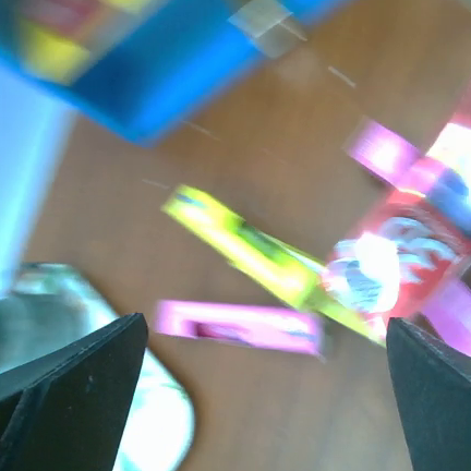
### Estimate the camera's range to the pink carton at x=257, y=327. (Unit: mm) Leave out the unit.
371

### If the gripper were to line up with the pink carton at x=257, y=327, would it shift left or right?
left

